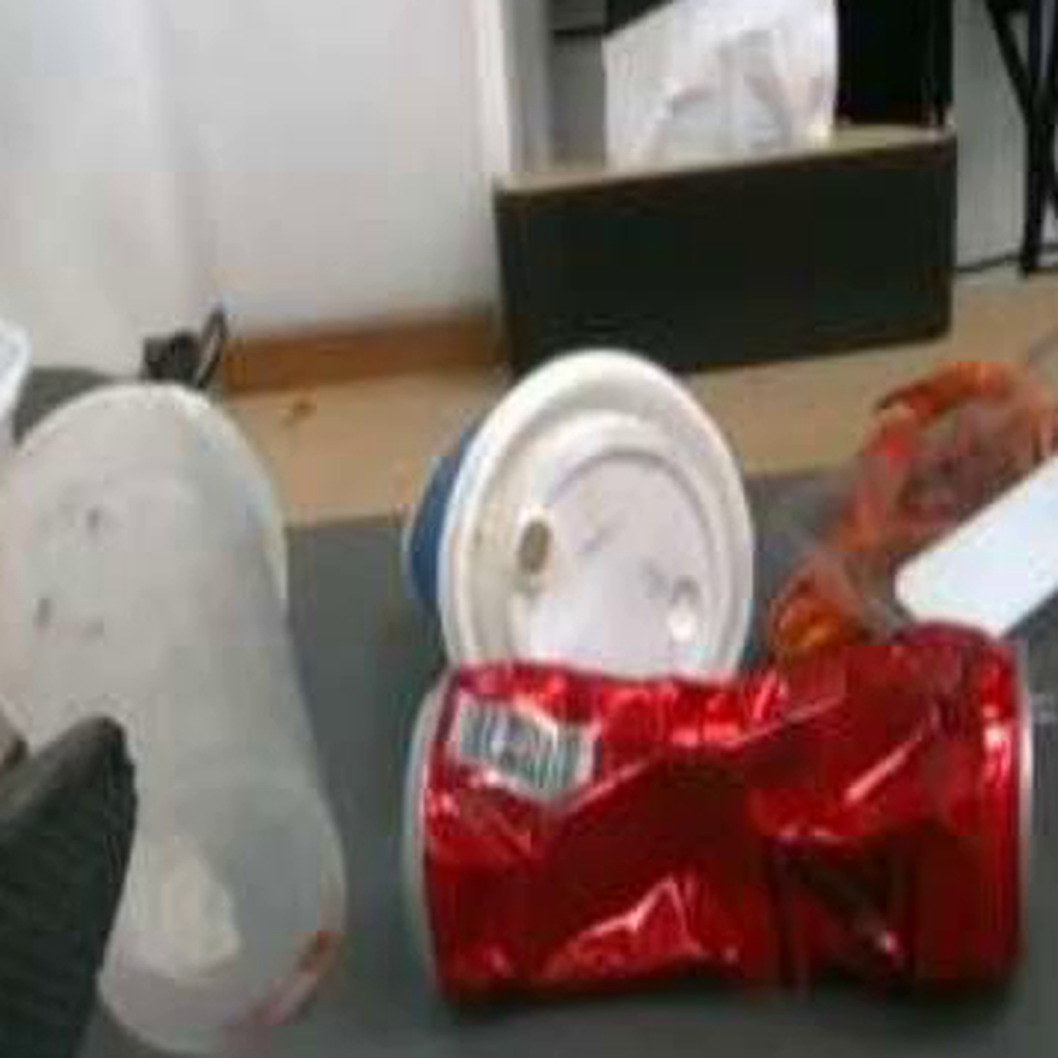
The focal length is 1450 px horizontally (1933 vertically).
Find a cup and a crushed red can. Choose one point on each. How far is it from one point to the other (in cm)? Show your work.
Cup: pixel (131, 549), depth ~ 36.6 cm
Crushed red can: pixel (795, 822), depth ~ 30.9 cm
Offset across the image ~ 16.7 cm
Depth offset = 36.6 - 30.9 = 5.7 cm
Straight-line distance = sqrt(offset across the image**2 + depth offset**2) = sqrt(16.7**2 + 5.7**2) = 17.6 cm
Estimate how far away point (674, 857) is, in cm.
32.1
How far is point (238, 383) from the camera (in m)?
0.793
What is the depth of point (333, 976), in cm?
35.1
